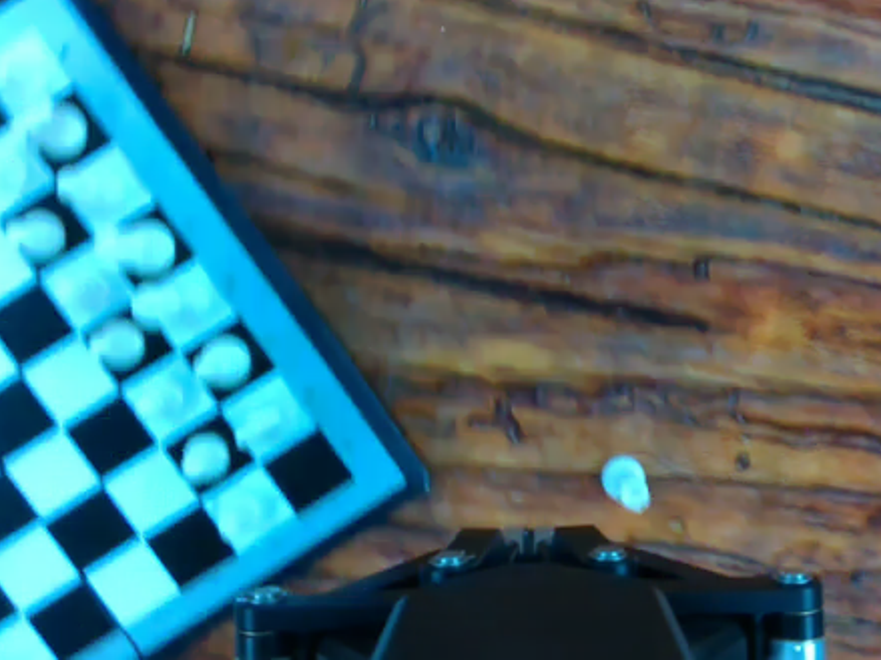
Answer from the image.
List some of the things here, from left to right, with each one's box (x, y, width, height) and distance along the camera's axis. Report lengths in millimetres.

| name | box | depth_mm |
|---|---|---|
| white chess piece | [4, 209, 62, 54] | 290 |
| white chess piece | [32, 102, 56, 60] | 289 |
| white chess piece | [56, 167, 72, 50] | 290 |
| white chess piece | [62, 275, 50, 38] | 292 |
| white chess piece | [90, 319, 56, 52] | 293 |
| white chess piece | [96, 219, 81, 60] | 292 |
| white chess piece | [132, 283, 49, 46] | 292 |
| white chess piece | [151, 383, 38, 36] | 295 |
| white chess piece | [181, 431, 50, 56] | 296 |
| white chess piece | [193, 335, 58, 56] | 295 |
| white chess piece | [219, 491, 46, 47] | 298 |
| white chess piece | [235, 405, 56, 50] | 297 |
| white chess piece | [600, 455, 50, 59] | 321 |

